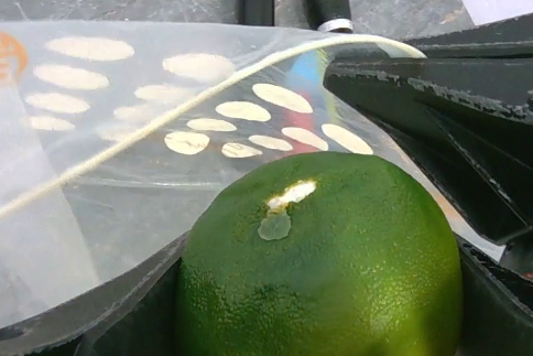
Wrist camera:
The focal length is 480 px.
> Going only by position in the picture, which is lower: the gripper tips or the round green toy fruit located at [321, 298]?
the round green toy fruit located at [321, 298]
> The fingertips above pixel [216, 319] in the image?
yes
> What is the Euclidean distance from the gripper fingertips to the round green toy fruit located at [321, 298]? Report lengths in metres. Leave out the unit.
0.054
